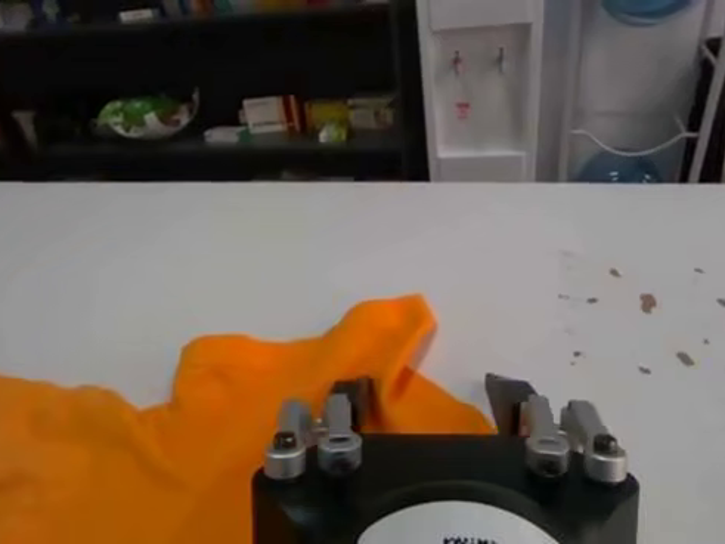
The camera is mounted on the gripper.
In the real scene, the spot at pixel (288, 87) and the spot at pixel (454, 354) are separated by 164.6cm, point to point.
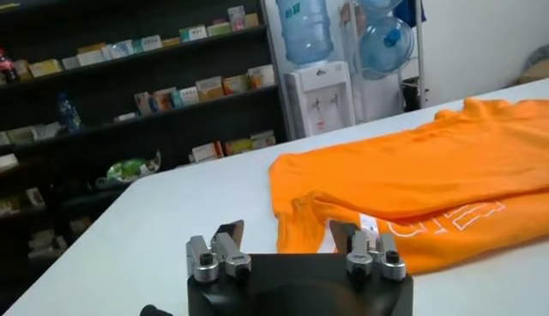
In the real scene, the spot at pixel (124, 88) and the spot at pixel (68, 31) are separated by 40.1cm, point to point.
